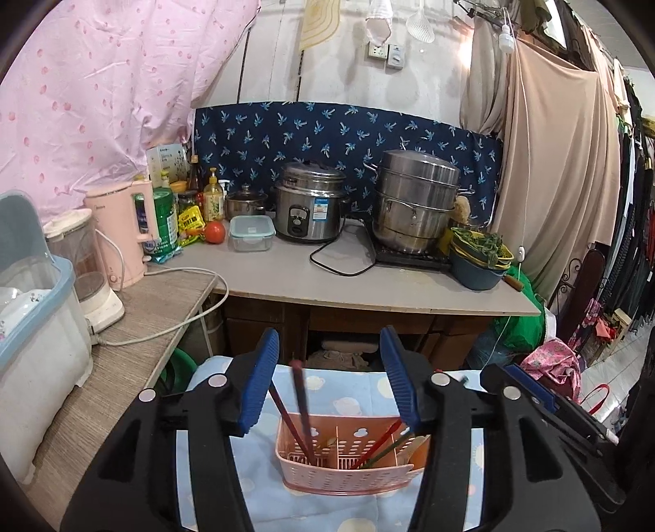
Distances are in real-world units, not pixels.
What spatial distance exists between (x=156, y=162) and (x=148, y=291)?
0.584m

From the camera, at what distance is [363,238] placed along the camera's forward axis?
3.283 ft

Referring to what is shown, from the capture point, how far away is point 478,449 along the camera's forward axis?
0.951ft

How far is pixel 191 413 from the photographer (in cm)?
5.7

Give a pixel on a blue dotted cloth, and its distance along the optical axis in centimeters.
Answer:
[348,393], 41.4 centimeters

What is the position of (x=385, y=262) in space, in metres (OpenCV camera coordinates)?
(0.189, -0.008, 0.822)

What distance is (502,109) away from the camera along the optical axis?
0.796 meters

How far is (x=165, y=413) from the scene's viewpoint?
6.0 centimetres

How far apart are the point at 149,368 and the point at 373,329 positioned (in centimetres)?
65.0

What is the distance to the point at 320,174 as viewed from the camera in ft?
2.570

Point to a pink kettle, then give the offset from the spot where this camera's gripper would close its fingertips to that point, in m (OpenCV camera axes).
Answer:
(123, 233), offset (-0.476, -0.108, 0.308)

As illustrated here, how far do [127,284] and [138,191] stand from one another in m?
0.227

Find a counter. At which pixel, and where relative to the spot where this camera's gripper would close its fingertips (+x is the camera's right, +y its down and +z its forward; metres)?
(369, 282), offset (0.115, 0.015, 0.576)

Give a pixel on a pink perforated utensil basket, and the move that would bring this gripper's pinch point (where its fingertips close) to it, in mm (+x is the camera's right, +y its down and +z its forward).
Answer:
(348, 471), offset (19, 158, 46)

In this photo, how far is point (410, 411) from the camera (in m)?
0.071

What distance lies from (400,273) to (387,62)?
0.959 metres

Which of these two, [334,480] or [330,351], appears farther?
[330,351]

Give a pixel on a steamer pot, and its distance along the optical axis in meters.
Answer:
[418,201], 0.715 meters

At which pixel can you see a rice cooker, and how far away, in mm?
(309,201), 796 mm

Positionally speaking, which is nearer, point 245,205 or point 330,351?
point 245,205

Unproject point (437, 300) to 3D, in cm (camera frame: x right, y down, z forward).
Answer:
(31.0, 10.1, 66.4)

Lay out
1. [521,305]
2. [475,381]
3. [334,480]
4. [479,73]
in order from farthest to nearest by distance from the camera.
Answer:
[479,73] > [521,305] > [475,381] > [334,480]

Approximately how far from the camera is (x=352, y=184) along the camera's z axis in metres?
1.073
